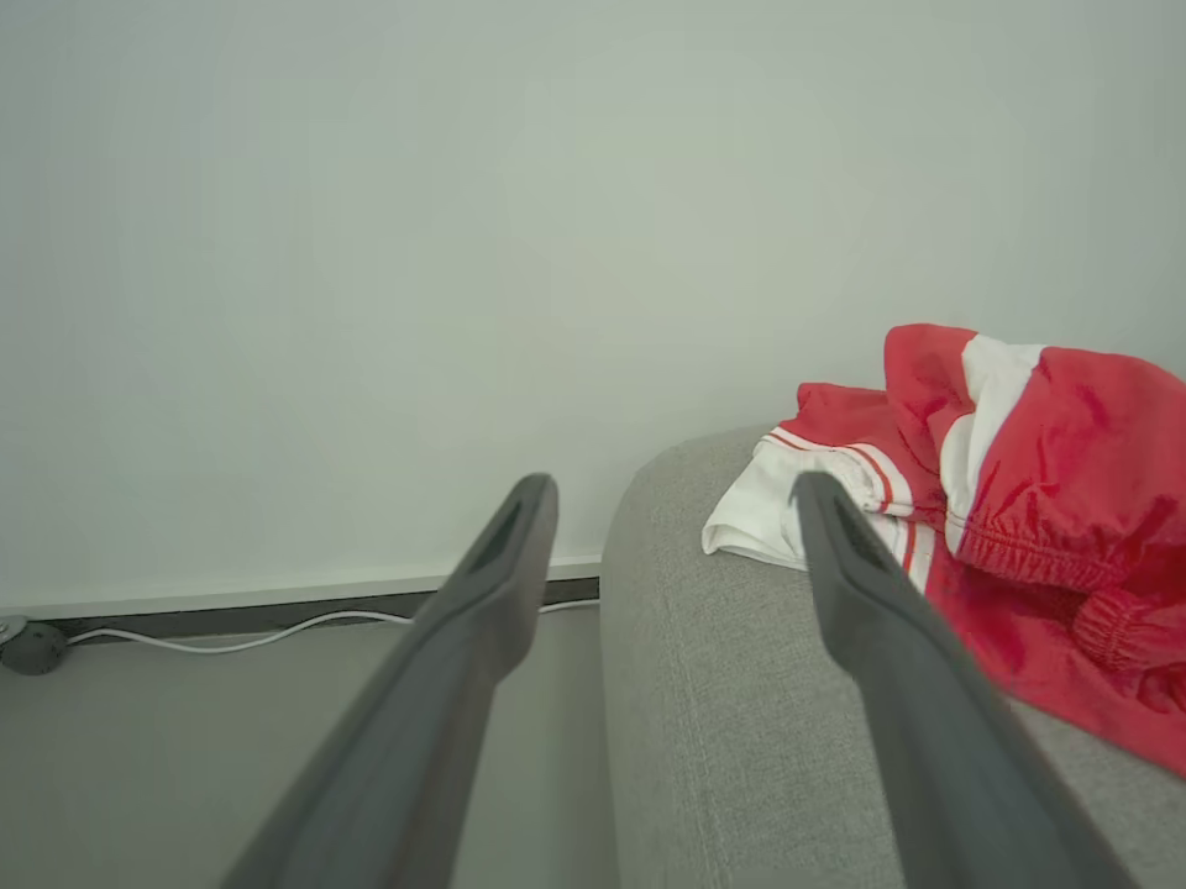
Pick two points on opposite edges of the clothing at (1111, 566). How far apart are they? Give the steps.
Actual size ≈ 13.2 cm
Edges: (1066, 719), (1169, 375)
Apparent size = √((1169 - 1066)² + (719 - 375)²) = 359 px
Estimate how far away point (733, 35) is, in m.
0.426
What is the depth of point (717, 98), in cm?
44.7
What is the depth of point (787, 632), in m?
0.269
